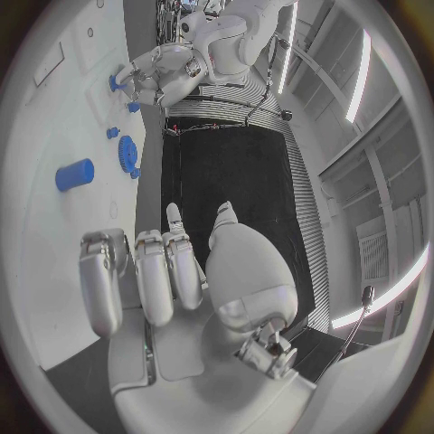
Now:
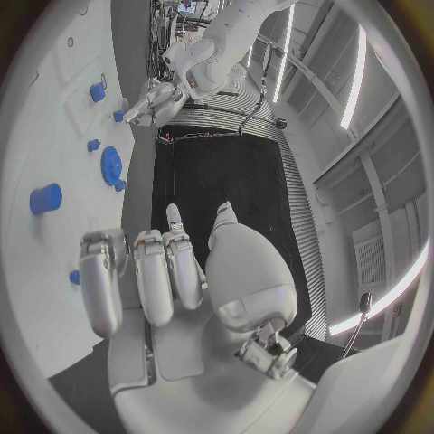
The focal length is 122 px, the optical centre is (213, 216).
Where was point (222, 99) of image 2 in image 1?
[230, 91]
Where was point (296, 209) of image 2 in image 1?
[301, 201]
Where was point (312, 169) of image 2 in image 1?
[317, 161]
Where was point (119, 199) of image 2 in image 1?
[134, 186]
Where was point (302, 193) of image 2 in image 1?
[307, 185]
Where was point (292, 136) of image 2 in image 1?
[297, 127]
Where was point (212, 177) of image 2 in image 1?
[219, 168]
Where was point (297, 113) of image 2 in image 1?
[302, 105]
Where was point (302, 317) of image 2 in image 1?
[305, 309]
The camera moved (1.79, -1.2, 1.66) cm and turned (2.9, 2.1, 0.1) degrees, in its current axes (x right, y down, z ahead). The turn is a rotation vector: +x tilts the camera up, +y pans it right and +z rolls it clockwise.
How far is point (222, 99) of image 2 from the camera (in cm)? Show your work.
Same point in image 1: (230, 91)
Lens distortion: too large to triangulate
Estimated depth ~ 144.0 cm
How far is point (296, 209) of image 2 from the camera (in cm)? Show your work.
Same point in image 1: (301, 201)
Lens distortion: too large to triangulate
Estimated depth ~ 124.4 cm
